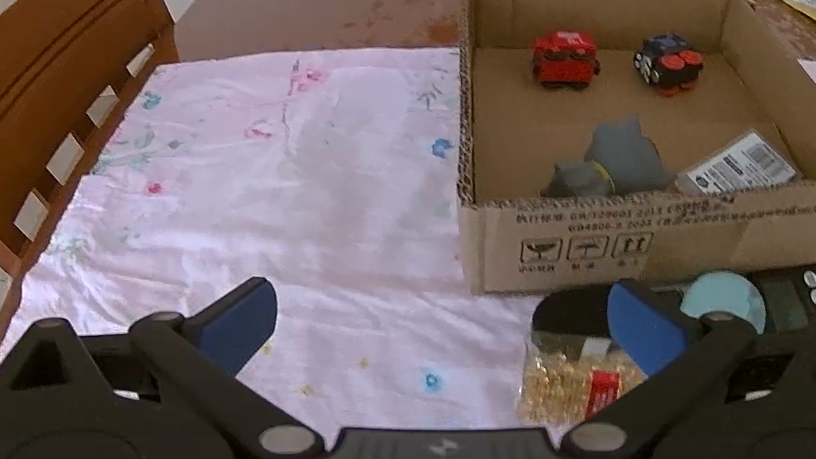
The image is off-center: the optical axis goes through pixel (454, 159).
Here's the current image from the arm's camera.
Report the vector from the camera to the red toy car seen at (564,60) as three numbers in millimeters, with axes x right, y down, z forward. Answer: [92, -74, 389]
